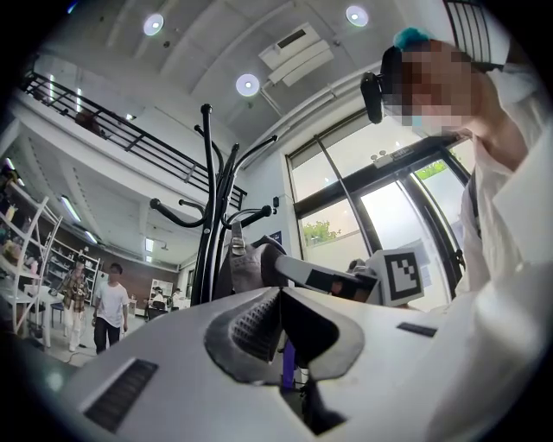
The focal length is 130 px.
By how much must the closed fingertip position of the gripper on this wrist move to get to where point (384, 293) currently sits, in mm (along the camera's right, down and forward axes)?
(109, 26, -1)

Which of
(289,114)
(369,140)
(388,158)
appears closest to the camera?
(388,158)

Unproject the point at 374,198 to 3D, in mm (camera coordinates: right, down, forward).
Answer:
(1340, -330, 1576)

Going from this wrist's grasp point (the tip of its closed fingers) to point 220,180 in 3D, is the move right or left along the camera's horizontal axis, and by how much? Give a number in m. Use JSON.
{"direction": "left", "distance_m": 0.170}

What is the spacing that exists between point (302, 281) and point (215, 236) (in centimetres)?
19.9

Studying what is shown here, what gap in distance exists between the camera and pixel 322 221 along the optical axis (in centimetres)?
203.7

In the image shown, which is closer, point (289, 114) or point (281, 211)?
point (281, 211)

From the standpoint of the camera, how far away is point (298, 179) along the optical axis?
2944mm

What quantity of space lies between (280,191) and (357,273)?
2398 millimetres

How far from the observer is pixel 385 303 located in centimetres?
10.3

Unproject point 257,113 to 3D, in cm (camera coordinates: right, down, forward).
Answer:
(-61.3, -322.0, 316.5)

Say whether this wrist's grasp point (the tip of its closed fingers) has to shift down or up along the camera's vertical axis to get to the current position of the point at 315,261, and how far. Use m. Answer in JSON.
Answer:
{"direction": "down", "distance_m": 0.520}

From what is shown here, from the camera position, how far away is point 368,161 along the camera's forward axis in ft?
6.28

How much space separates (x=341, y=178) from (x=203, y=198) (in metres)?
2.37

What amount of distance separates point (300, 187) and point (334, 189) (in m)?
0.95

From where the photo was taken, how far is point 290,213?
218.5 centimetres

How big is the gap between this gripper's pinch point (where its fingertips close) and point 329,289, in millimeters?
66

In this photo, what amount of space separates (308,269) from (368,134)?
3.30 metres

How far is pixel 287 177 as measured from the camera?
2.74 meters

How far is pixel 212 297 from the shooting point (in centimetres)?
20.3

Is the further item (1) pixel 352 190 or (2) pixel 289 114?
(2) pixel 289 114

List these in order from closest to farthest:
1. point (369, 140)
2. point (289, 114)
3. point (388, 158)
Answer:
1. point (388, 158)
2. point (369, 140)
3. point (289, 114)

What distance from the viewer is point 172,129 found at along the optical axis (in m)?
2.28

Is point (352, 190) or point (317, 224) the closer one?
point (352, 190)

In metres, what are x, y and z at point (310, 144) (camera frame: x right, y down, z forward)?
(0.830, -2.036, 3.059)

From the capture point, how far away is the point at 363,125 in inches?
88.21

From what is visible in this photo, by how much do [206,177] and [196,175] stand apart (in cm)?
24.2
